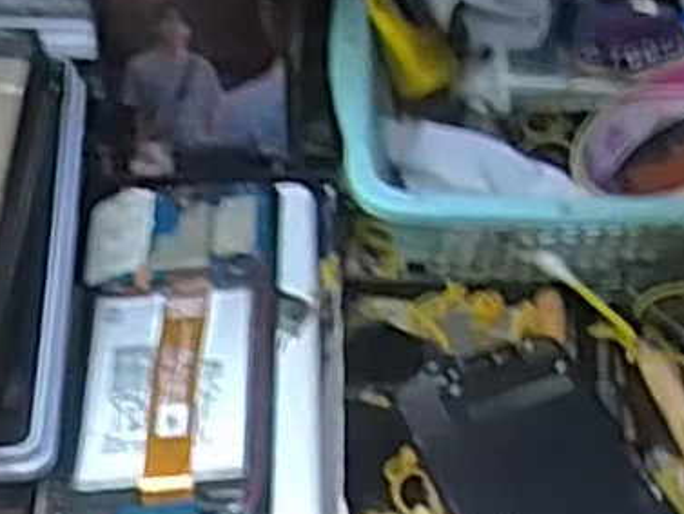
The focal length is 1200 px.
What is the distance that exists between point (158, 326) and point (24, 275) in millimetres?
50

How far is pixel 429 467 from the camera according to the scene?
0.413 meters

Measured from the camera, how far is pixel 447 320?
470 mm

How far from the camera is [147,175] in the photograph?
0.491 metres

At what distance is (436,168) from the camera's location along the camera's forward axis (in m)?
0.471

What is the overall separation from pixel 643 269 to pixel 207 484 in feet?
0.603

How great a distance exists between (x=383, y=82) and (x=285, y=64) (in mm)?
52

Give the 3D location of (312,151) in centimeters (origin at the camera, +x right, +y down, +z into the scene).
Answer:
(-1.1, -4.2, 50.2)

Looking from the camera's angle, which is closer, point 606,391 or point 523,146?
point 606,391

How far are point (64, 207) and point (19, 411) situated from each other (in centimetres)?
8.6

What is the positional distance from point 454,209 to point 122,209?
133mm

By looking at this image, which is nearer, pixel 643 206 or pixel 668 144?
pixel 643 206

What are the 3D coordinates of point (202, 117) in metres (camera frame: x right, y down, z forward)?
(-0.054, -0.053, 0.482)

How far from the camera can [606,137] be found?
0.504 metres

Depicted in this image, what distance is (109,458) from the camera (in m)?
0.406

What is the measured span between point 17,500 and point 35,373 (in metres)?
0.045

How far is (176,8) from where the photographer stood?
455 millimetres

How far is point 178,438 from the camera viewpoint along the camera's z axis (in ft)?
1.337

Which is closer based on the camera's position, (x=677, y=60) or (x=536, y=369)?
(x=536, y=369)

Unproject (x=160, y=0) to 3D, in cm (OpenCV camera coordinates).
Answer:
(-6.5, -9.1, 45.3)

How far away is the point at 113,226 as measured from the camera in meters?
0.470
